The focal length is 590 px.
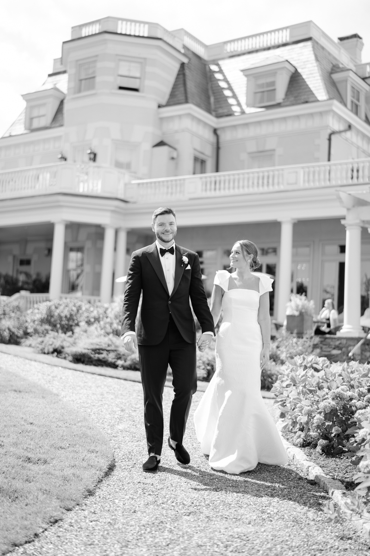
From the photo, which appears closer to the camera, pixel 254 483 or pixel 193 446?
pixel 254 483

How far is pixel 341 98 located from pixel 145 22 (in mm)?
7644

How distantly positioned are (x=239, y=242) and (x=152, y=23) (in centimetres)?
1875

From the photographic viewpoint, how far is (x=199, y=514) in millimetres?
3812

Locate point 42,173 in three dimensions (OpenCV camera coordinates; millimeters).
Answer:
(-4705, -3424, 19562)

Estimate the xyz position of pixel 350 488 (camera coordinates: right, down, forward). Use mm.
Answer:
(1235, 1565, 4418)

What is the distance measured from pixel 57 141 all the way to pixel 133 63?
184 inches

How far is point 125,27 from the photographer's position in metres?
22.0

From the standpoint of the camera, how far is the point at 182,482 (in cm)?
448

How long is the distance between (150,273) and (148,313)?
13.3 inches

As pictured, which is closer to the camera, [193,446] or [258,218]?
[193,446]

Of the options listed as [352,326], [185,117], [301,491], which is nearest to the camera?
[301,491]

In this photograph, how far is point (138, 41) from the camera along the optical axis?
70.0ft

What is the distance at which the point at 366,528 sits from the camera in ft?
11.2

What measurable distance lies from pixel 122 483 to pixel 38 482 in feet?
2.05

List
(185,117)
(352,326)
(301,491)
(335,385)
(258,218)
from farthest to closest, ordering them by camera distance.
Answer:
(185,117)
(258,218)
(352,326)
(335,385)
(301,491)

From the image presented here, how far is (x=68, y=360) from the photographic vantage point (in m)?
12.1

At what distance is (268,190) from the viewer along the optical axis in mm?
16891

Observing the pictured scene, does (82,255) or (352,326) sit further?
(82,255)

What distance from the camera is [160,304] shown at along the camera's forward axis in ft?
16.1

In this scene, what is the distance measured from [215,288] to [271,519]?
2.15 metres

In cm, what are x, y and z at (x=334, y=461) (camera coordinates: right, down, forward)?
(131, 161, 520)

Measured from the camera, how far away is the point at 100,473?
15.1 feet
